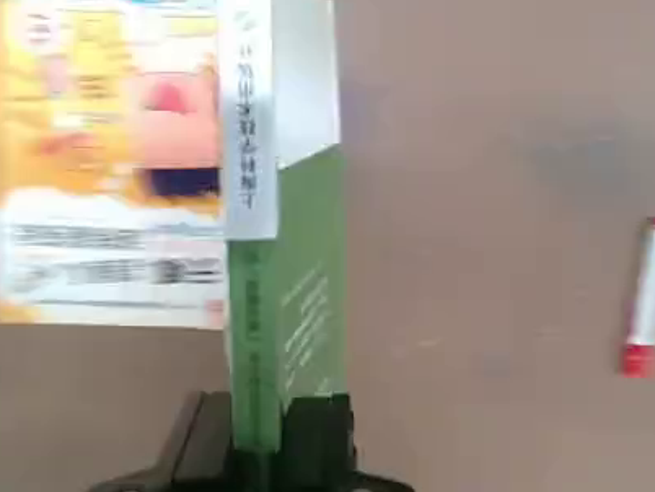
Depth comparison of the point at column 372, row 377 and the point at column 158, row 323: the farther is the point at column 372, row 377.
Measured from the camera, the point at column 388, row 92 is 470 mm away.
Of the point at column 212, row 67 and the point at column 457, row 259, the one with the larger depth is the point at column 457, row 259.
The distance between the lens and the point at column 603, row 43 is 492 mm.
